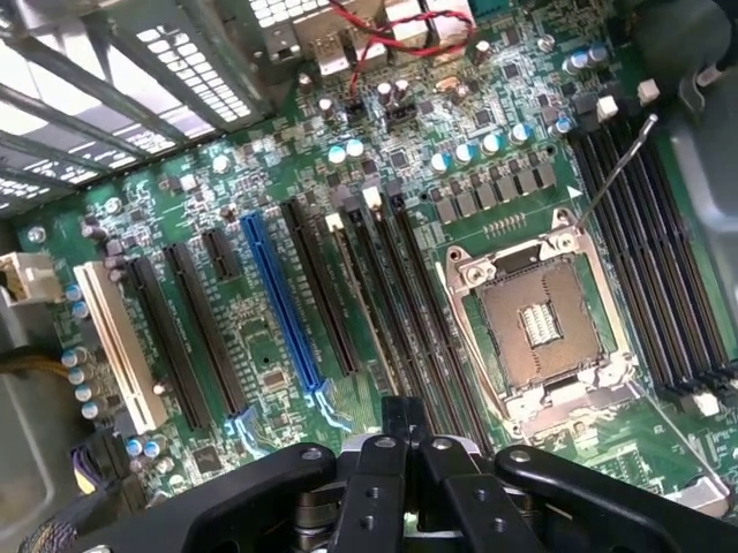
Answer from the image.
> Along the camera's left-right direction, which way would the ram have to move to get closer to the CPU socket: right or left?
Right
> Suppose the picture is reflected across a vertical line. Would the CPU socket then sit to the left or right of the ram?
Left
